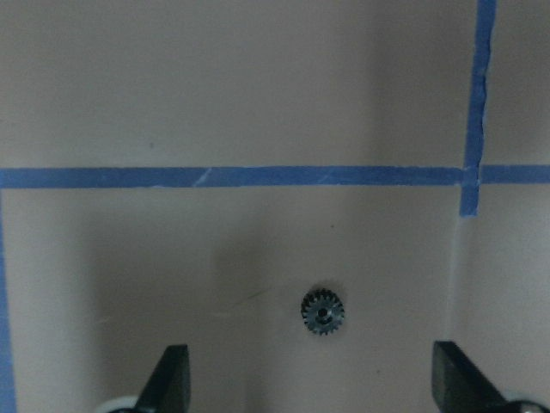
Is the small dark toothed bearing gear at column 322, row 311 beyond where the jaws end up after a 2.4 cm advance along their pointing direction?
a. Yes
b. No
a. Yes
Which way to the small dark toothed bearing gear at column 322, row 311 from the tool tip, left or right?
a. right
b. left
a. right
